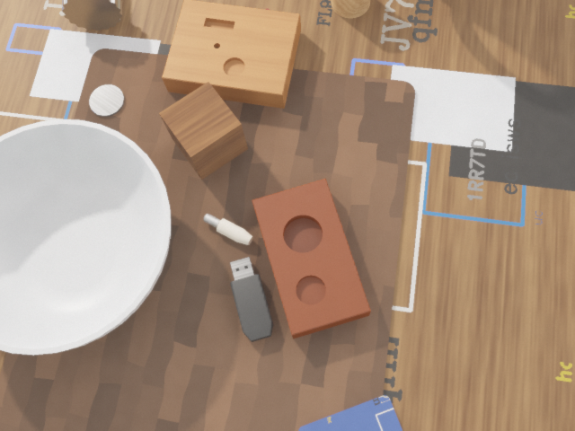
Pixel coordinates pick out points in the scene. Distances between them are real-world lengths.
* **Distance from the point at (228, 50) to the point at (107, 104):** 3 inches
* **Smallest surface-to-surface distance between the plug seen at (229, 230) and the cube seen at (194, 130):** 1 inch
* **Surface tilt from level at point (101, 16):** 90°
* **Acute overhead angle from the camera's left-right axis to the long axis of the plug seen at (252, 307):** 74°
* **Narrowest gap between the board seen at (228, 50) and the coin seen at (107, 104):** 1 inch
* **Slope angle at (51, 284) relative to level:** 1°
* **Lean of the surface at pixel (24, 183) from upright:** 46°
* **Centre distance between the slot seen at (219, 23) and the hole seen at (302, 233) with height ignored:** 6 inches
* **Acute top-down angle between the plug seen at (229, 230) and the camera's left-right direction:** 29°
